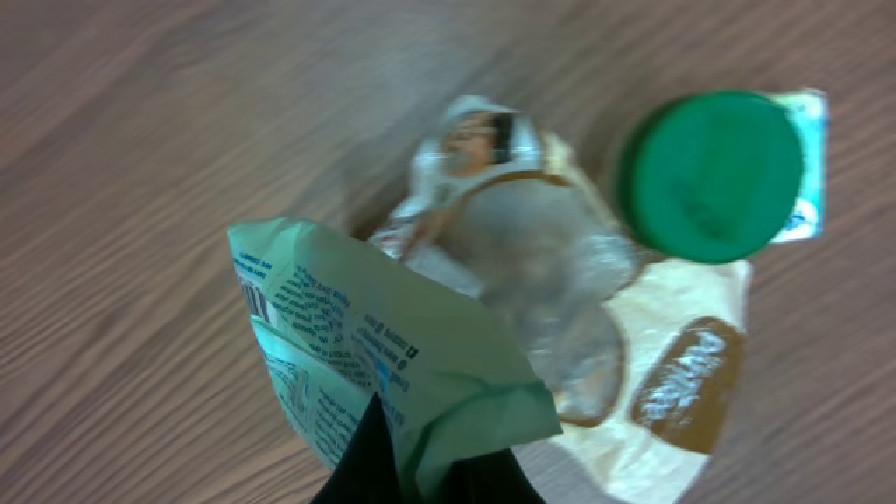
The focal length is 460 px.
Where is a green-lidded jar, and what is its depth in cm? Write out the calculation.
Pixel: (710, 161)
Edge pixels: (709, 94), (709, 262)
Apparent size = 262 − 94 = 168 px
Real size ≈ 6.4 cm
Distance from the camera = focal length × real size / apparent size = 460 × 6.4 / 168 = 17.5 cm
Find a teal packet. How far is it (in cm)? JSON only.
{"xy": [366, 329], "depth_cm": 8.4}
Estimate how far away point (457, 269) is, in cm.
22.0
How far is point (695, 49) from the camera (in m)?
0.242
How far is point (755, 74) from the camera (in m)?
0.245
